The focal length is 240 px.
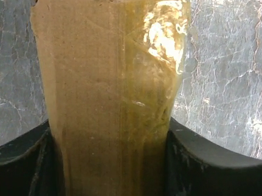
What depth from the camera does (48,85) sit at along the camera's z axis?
8.8cm

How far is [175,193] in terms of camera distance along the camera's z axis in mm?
88

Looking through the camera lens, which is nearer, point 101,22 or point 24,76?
point 101,22

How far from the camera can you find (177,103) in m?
0.20

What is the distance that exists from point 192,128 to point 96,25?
0.485ft

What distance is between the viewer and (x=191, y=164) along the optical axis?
0.07 meters

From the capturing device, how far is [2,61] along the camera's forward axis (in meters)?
0.17

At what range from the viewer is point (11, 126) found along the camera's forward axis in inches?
7.45

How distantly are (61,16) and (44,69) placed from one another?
0.071 ft

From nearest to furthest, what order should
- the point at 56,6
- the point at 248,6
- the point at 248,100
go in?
the point at 56,6
the point at 248,6
the point at 248,100

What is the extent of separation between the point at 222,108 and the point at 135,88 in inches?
5.27

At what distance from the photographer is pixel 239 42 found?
7.17 inches

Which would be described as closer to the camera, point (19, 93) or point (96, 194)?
point (96, 194)

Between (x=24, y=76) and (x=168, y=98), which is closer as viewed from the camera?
(x=168, y=98)

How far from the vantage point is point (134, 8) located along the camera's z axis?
7.9 cm

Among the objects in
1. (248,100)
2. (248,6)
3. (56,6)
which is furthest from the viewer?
(248,100)

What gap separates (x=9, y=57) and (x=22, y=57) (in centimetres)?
1.0

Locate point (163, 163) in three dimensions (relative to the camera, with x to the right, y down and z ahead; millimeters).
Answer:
(13, 27, 103)

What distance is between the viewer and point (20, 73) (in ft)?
0.57

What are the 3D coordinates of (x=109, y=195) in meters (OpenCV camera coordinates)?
(-0.009, 0.041, 0.102)

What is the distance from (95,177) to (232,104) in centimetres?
14.2

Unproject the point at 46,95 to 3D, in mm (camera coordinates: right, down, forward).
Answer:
(-33, -1, 91)
